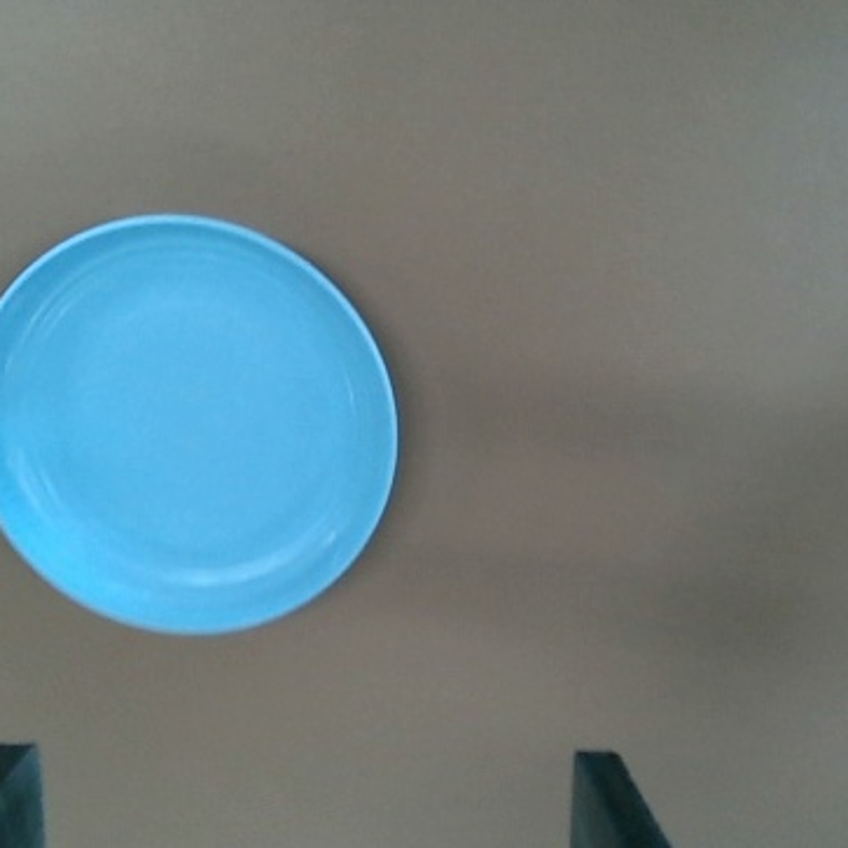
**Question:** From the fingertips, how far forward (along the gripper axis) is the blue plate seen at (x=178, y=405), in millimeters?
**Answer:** 279 mm

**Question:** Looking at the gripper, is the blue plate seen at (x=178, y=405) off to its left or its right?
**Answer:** left

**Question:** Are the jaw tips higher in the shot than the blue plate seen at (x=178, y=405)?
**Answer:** no

